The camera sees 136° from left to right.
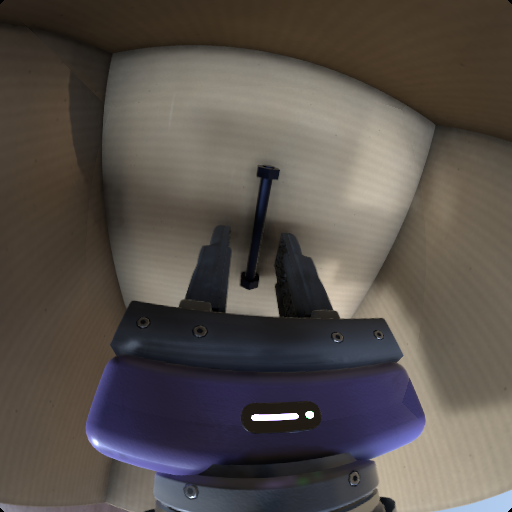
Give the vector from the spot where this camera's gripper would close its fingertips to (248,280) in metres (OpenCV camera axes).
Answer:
(-0.004, 0.027, 0.027)

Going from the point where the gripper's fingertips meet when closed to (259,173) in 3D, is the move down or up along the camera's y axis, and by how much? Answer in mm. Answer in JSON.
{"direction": "up", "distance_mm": 48}

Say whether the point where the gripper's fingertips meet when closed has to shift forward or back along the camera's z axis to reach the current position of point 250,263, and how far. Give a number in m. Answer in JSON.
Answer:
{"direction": "forward", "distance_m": 0.021}

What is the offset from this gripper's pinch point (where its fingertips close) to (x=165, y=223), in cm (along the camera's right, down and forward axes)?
(-7.3, -2.0, 1.4)

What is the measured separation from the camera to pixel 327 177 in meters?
0.151

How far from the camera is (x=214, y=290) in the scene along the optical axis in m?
0.089

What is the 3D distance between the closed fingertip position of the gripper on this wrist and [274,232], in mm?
31

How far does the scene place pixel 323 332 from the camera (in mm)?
65

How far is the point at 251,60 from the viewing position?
10.3 centimetres

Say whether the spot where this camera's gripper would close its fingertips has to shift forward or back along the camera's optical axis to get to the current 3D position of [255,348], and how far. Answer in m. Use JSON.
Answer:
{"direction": "back", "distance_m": 0.096}

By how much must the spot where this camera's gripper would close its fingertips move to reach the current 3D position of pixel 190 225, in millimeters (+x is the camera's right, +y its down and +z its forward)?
(-52, -18, 16)

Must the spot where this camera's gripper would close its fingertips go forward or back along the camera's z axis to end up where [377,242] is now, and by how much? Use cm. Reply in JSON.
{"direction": "forward", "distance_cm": 3.0}

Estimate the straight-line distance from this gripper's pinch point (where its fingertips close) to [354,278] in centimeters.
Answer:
12.0

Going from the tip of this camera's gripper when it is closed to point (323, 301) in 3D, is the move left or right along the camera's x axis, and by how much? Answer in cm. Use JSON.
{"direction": "right", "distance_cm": 3.2}

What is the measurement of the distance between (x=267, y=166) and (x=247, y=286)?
0.098 metres

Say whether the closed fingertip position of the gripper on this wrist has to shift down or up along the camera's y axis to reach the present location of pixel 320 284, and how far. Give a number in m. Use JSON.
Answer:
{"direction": "down", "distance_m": 0.021}

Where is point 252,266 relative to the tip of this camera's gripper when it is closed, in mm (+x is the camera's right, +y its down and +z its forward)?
(-1, 15, 22)

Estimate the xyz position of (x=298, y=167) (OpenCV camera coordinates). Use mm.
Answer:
(31, -65, 147)
